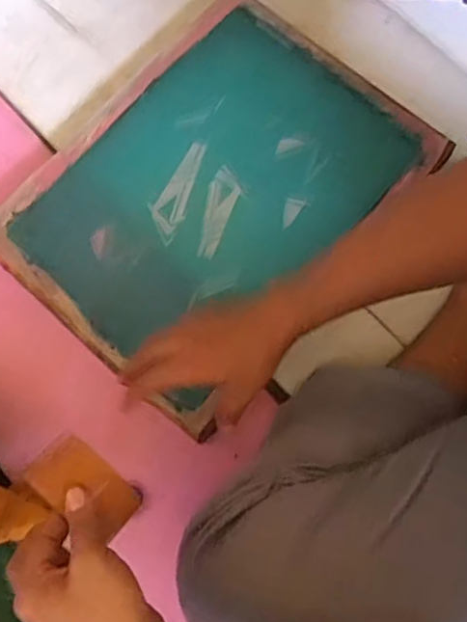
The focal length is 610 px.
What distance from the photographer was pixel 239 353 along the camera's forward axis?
0.522 meters

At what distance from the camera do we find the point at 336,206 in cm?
68.2

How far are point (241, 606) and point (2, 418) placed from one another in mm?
341

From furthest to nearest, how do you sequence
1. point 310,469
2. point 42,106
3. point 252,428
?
point 42,106
point 252,428
point 310,469

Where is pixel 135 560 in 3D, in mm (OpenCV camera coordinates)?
(-103, 262, 652)

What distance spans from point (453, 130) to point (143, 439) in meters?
0.492

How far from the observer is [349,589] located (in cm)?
49.8

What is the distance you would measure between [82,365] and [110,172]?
0.228 metres

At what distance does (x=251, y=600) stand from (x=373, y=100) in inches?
21.18

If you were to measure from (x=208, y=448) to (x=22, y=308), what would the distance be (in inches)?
10.52

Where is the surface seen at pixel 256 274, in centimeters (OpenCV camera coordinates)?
(2.5, -4.1, 68.3)

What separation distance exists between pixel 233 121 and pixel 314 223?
157mm

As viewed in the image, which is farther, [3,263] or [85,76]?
[85,76]

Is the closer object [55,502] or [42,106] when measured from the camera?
[55,502]

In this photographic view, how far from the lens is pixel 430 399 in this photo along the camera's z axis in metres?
0.591

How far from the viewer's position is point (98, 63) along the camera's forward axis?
776 millimetres

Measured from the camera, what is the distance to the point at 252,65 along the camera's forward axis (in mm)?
721

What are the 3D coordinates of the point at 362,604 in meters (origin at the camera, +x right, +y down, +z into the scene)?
(0.103, 0.233, 0.495)

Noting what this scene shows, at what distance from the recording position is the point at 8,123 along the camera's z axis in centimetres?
76.5

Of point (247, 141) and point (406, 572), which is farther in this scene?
point (247, 141)

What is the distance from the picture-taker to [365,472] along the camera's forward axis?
0.539 metres

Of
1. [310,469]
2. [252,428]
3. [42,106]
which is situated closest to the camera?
[310,469]

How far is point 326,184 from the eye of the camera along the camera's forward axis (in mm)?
679
